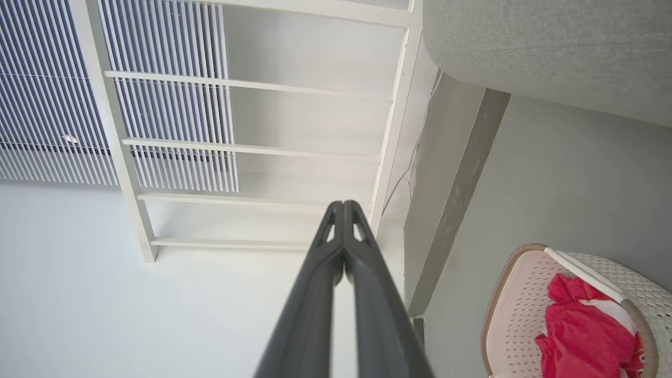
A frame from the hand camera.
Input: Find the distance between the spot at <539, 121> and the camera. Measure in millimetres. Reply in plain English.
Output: In this image, the depth of the spot at <539, 121> is roughly 500 millimetres.
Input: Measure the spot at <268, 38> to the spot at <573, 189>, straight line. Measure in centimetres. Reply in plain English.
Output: The distance from the spot at <268, 38> to the spot at <573, 189> is 82.2 centimetres.
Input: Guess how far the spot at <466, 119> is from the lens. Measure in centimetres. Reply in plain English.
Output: The range from the camera to the spot at <466, 119> is 69.1 centimetres.
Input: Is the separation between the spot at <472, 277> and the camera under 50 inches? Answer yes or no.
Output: Yes
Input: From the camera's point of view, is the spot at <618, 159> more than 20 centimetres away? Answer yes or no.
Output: Yes
